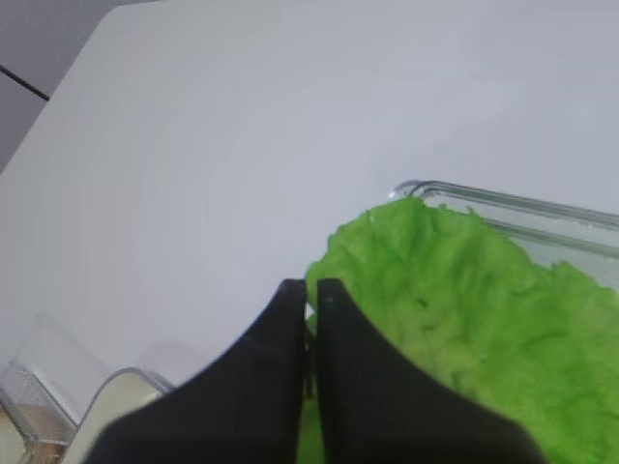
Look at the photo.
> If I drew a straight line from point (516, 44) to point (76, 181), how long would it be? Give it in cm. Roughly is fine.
42 centimetres
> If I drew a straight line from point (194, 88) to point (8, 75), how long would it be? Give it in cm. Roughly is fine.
61 centimetres
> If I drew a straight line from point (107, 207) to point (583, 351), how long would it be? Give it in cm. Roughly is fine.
39 centimetres
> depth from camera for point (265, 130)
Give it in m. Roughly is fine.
0.36 metres
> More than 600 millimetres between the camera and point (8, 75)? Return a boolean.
true
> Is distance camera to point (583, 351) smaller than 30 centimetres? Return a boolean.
true
